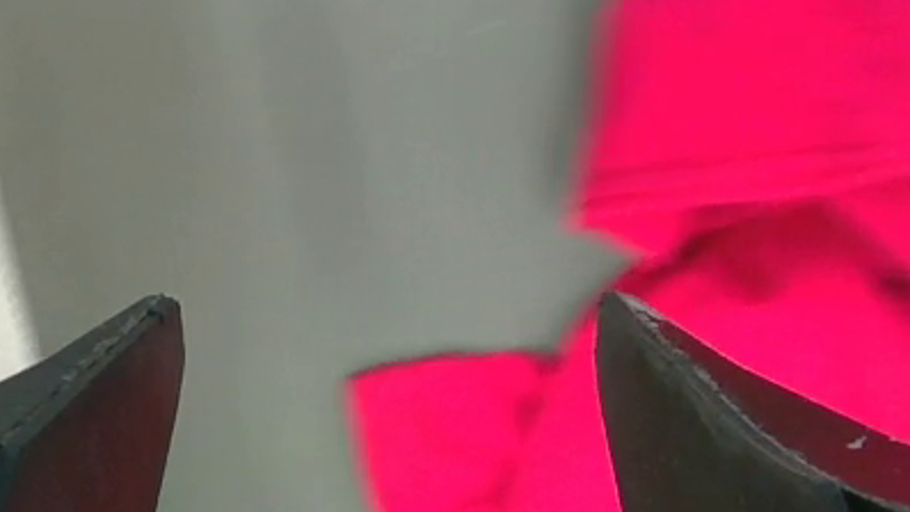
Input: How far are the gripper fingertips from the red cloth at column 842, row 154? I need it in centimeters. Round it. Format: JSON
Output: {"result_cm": 15}
